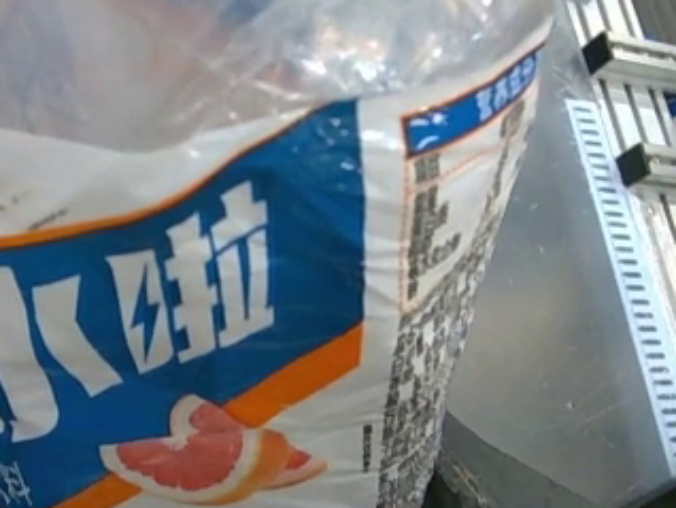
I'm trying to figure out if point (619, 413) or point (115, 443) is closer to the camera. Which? point (115, 443)
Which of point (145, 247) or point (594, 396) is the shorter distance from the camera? point (145, 247)
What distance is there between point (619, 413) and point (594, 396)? 0.024 metres
